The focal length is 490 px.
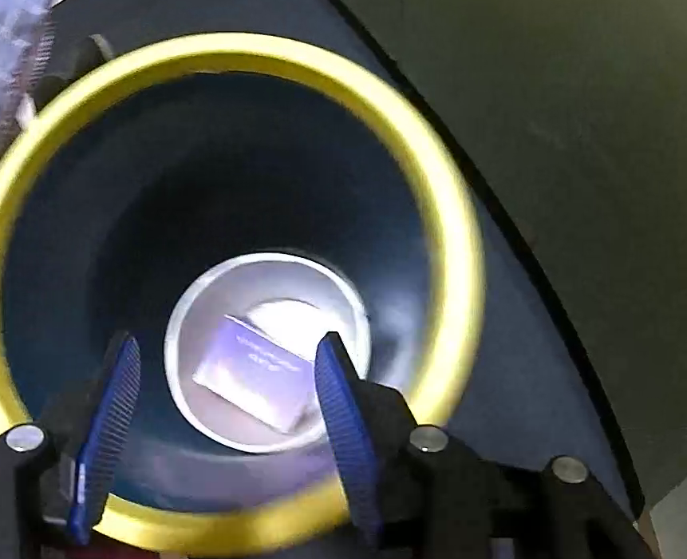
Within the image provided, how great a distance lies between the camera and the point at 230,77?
0.744 feet

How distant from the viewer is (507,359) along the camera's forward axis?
32.65 inches

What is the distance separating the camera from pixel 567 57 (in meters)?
0.446

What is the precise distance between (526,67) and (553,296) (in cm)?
44.3

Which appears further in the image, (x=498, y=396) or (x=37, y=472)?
(x=498, y=396)

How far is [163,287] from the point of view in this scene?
0.308 m

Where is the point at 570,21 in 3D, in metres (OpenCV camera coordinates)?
(0.243, -0.241, 0.405)

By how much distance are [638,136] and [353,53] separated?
2.347ft

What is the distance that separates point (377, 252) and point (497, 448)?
681 millimetres

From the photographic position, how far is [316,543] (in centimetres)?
76.7

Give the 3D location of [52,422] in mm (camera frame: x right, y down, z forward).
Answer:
(-54, 29, 79)

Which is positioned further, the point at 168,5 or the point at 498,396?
the point at 168,5

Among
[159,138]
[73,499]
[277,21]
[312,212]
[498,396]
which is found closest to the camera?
[73,499]

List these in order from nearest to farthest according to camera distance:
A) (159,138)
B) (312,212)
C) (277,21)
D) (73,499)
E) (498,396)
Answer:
(73,499) → (159,138) → (312,212) → (498,396) → (277,21)

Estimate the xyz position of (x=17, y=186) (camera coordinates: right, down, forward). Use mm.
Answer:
(-164, -45, 207)

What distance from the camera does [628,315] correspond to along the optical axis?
582 millimetres

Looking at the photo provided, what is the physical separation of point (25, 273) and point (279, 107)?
0.529ft

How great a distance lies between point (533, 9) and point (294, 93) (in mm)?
379

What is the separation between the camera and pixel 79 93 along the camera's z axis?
0.694 ft

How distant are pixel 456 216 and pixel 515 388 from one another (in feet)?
2.348

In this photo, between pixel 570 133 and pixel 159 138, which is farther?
pixel 570 133

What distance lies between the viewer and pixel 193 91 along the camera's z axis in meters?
0.233

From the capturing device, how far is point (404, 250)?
0.225 metres
